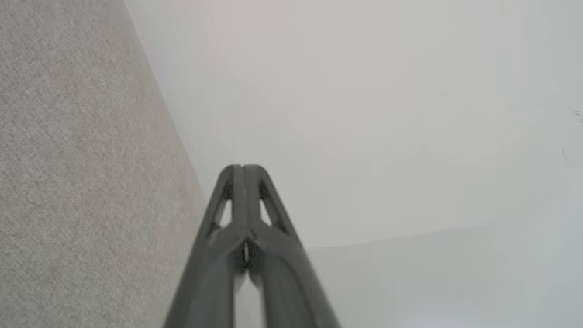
Q1. Find the distance between the point at (12,181) and the camera. Give it in centimeters.
A1. 18

Q2. Please compare the point at (159,254) and the point at (246,91) and say which is nearer to the camera.
A2. point at (159,254)

Q3. Which one's further back, the point at (67,261) or the point at (319,162)?
A3. point at (319,162)

Q4. i need the depth for the point at (53,2)
Give it in centimeters.
A4. 23

Q5. Estimate how far from the lens the point at (347,69) is. Give it in centimeters.
A5. 60

